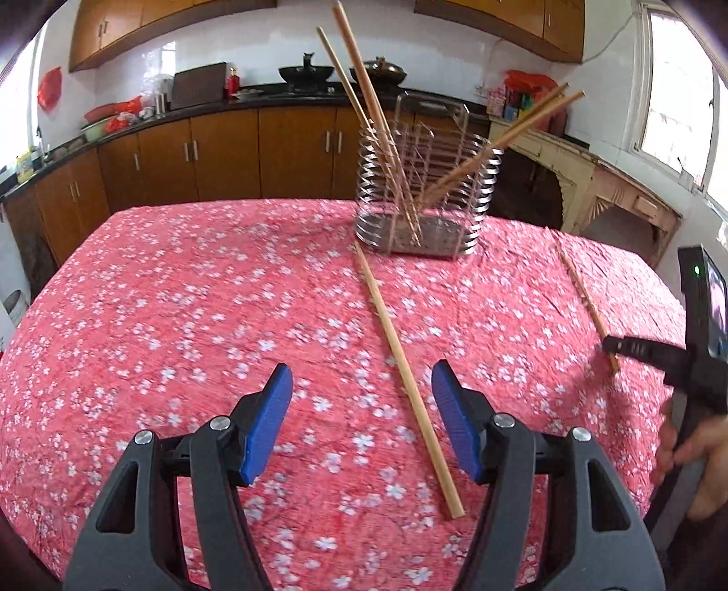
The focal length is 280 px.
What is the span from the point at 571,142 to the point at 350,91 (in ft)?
6.320

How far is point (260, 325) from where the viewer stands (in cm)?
20.1

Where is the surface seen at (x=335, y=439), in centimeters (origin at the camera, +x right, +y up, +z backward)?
(-1.6, -8.1, -14.3)

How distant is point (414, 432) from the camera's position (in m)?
0.151

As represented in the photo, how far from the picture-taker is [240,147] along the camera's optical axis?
3.719ft

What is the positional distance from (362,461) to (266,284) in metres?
0.167

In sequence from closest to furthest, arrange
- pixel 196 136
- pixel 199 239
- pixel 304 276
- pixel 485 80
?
pixel 304 276
pixel 199 239
pixel 196 136
pixel 485 80

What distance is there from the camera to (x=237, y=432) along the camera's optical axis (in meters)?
0.071

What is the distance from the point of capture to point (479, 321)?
0.227 meters

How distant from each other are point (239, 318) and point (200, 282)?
0.068 meters

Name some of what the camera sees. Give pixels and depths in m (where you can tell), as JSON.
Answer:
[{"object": "tablecloth", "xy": [183, 295], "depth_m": 0.215}, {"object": "silver wire utensil holder", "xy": [422, 199]}, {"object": "sixth", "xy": [401, 359], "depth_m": 0.185}, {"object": "kitchen cabinets", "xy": [219, 149], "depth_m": 1.121}, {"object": "black countertop", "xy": [137, 119]}]

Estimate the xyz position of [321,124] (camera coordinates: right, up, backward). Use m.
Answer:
(-0.195, 0.790, -1.114)

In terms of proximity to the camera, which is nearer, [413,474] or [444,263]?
[413,474]

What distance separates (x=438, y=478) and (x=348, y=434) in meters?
0.058

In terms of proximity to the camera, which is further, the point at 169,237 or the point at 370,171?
the point at 169,237

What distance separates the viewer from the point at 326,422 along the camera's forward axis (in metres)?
0.151

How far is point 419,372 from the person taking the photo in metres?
0.184

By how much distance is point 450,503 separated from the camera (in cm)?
11.3
